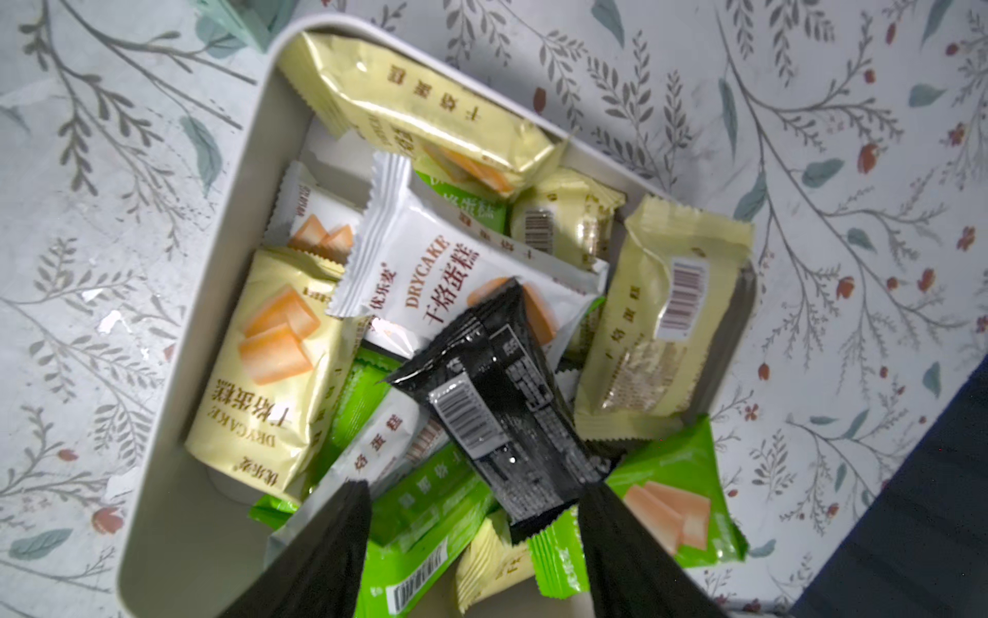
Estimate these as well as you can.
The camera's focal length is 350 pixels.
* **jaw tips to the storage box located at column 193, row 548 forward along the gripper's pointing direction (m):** 0.014
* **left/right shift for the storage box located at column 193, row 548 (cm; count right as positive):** -10.8
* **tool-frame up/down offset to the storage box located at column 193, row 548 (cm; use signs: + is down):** 4.7
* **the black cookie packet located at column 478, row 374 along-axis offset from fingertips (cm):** 2.4
